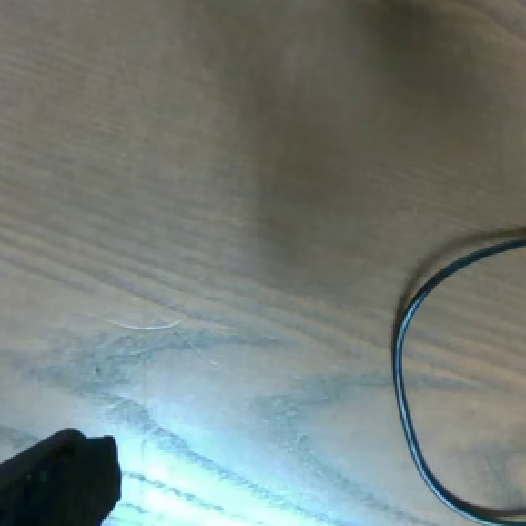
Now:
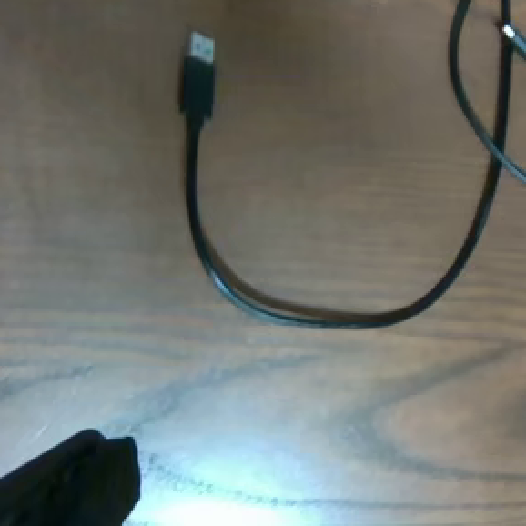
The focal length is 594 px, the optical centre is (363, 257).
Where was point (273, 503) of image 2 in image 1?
[398, 516]
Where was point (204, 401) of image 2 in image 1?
[361, 400]
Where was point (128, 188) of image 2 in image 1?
[343, 191]
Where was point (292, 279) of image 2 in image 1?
[465, 309]
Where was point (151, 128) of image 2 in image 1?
[376, 143]
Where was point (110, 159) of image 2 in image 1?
[335, 162]
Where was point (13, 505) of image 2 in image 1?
on the gripper
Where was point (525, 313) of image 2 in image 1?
out of view
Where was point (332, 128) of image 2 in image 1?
out of view
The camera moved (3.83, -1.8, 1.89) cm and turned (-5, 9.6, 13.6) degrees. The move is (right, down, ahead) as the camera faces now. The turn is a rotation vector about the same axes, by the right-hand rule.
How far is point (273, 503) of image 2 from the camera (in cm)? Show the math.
Same point in image 1: (398, 516)
Lens distortion: small
Corrected for the turn = (398, 516) rotated by (5, -9.6, -13.6) degrees = (352, 453)
Shift in x = 352 - 273 = 79 px
Pixels from centre = 352 - 363 = -11 px
Depth = (focal length * move right - pixels from centre * move ahead) / shift = (594 * 3.83 - (-11) * 1.89) / 79 = (2275.02 - (-20.79)) / 79 = 2295.81 / 79 = 29.1 cm
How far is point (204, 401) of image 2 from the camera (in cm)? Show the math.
Same point in image 1: (361, 400)
Lens distortion: small
Corrected for the turn = (361, 400) rotated by (5, -9.6, -13.6) degrees = (290, 356)
Shift in x = 290 - 204 = 86 px
Pixels from centre = 290 - 363 = -73 px
Depth = (focal length * move right - pixels from centre * move ahead) / shift = (594 * 3.83 - (-73) * 1.89) / 86 = (2275.02 - (-137.97)) / 86 = 2412.99 / 86 = 28.1 cm
